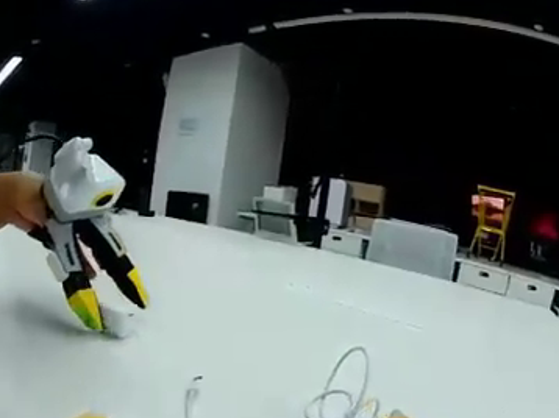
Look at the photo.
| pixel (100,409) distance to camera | 18 cm |
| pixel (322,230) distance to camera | 130 cm |
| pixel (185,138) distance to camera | 328 cm |
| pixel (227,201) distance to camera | 322 cm |
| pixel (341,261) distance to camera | 108 cm |
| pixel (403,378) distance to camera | 31 cm |
